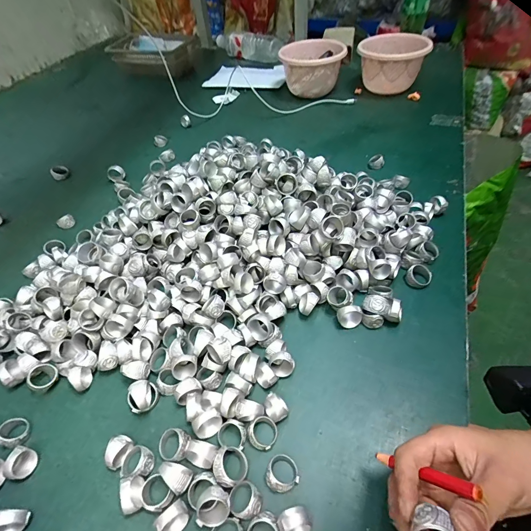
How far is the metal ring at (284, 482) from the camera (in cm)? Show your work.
Edges: (282, 454), (282, 493)
True span ≈ 3.2 cm
Apparent span = 493 - 454 = 39 px
Focal length ≈ 320 px
Distance from the camera = focal length * true span / apparent span = 320 * 3.2 / 39 = 26.3 cm
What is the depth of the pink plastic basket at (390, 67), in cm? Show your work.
Edges: (356, 49), (432, 49)
True span ≈ 19.3 cm
Apparent span = 432 - 356 = 76 px
Distance from the camera = focal length * true span / apparent span = 320 * 19.3 / 76 = 81.3 cm
